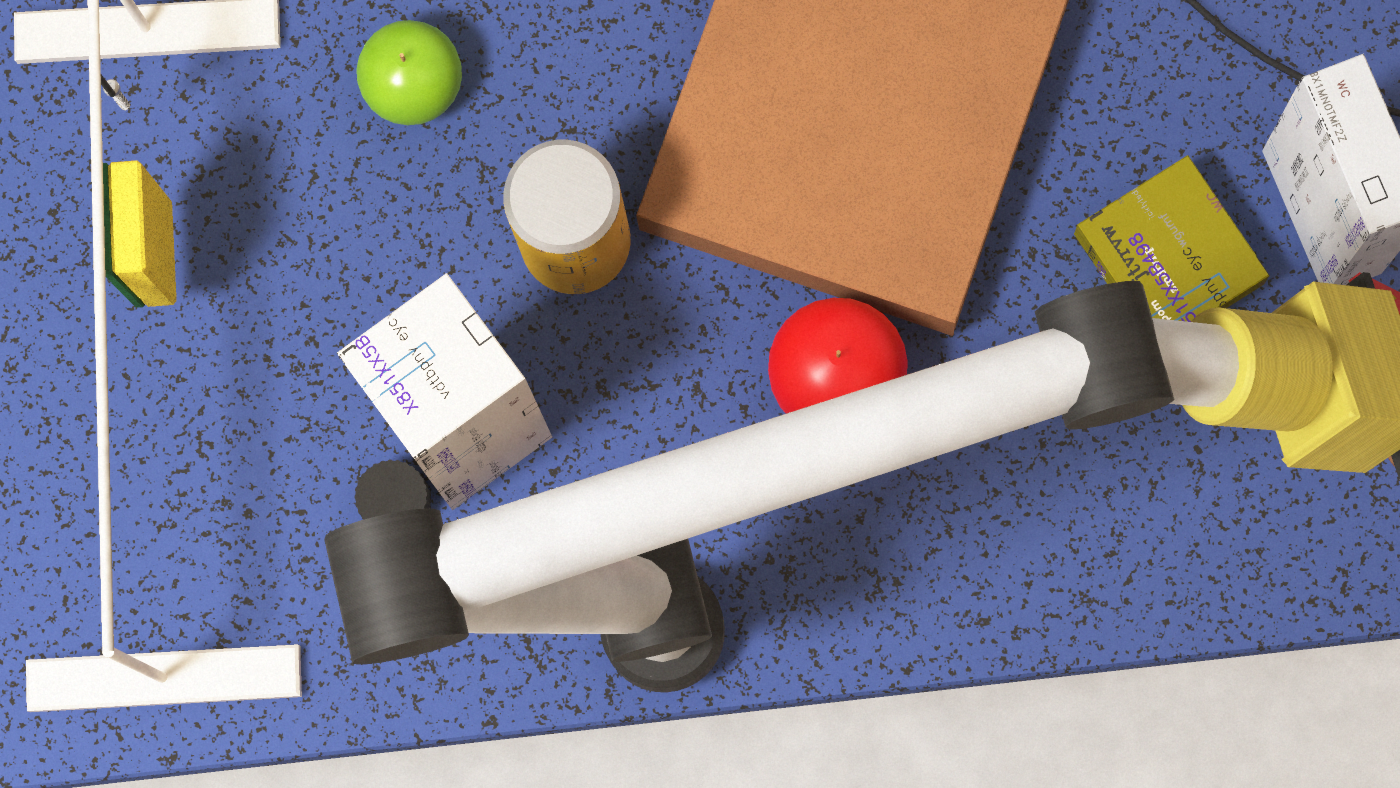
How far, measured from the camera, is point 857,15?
2013 millimetres

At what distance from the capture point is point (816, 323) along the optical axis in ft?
6.407

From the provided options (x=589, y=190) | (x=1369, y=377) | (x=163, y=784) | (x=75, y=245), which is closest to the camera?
(x=1369, y=377)

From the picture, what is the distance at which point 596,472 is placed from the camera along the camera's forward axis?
6.600 feet

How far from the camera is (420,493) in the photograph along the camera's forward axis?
1.988 metres

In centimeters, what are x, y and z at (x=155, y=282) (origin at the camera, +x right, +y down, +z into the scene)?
(-30.6, -6.3, 191.5)

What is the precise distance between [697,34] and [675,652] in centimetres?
38.6

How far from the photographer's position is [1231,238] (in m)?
1.995

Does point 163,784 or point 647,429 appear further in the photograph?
point 163,784

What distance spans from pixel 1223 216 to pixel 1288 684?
78.6 cm

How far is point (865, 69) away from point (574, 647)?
38.0cm

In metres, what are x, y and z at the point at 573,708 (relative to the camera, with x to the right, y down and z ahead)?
(-0.074, 0.184, 1.988)

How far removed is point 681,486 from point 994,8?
0.544 metres

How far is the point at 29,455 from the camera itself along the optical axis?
202.4 cm

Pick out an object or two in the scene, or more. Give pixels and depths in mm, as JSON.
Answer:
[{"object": "bolt", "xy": [118, 96], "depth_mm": 1951}, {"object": "sponge", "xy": [138, 235], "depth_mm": 1882}]

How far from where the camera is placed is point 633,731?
2.702 meters

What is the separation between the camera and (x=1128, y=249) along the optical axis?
1.996 meters

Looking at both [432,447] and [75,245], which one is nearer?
[432,447]
